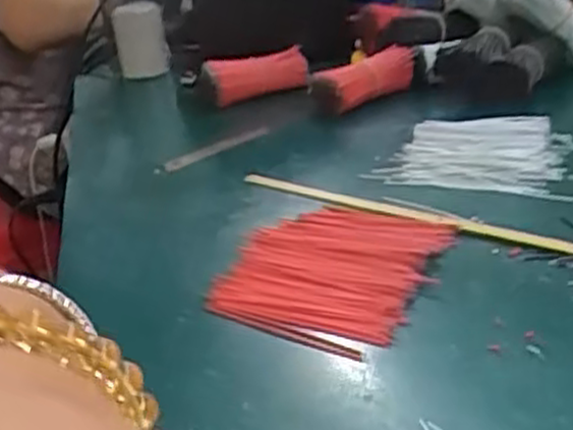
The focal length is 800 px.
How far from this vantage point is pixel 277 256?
37.0 centimetres

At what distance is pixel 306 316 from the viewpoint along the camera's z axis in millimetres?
328

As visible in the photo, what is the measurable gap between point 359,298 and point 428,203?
10.1 cm

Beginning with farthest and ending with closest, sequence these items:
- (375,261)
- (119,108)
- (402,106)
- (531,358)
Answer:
(119,108) > (402,106) > (375,261) > (531,358)

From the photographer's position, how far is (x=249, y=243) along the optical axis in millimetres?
390

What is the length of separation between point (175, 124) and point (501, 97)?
17.81 inches

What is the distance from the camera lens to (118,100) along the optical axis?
96.6 centimetres

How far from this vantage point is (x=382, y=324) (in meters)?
0.313

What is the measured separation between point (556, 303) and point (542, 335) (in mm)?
24

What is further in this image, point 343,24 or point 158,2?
point 158,2

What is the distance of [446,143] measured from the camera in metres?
0.448

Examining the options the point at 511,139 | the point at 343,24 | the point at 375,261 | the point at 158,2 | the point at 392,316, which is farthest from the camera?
the point at 158,2

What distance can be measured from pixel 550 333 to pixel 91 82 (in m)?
0.841

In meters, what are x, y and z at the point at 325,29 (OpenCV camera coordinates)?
(0.029, -0.139, 0.596)

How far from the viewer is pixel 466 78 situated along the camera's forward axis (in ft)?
1.581

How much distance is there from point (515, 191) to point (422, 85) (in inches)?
5.17

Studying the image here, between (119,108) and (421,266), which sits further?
(119,108)

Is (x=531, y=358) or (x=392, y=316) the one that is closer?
(x=531, y=358)

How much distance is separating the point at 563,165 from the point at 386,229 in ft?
0.368

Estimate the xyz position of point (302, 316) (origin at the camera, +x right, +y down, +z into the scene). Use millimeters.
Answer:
(7, 42, 329)

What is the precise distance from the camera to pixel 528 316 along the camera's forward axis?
0.993 ft

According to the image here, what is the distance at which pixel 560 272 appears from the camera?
33.0 centimetres

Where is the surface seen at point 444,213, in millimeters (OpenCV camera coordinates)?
(78, -1, 395)
